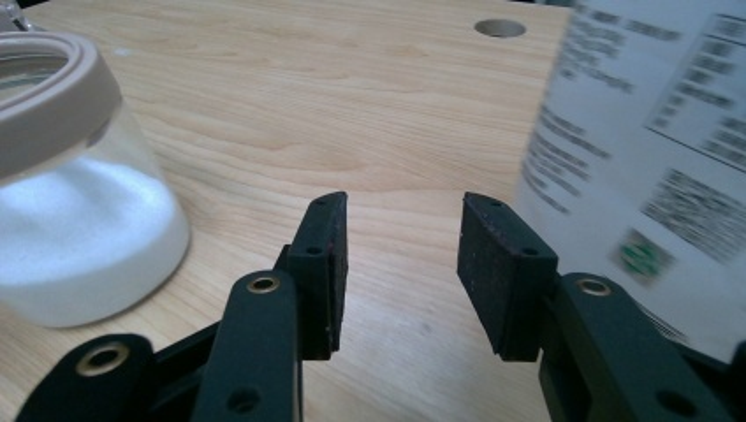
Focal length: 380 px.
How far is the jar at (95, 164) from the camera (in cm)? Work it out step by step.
Physical size ~ 10.5 cm
Edge pixels: (95, 48), (95, 319)
Size in pixels = 319 - 48 = 271 px
Depth = focal length * physical size / size in pixels = 380 * 10.5 / 271 = 14.7 cm
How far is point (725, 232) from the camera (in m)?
0.088
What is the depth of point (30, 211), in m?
0.119
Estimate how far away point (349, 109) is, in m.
0.276
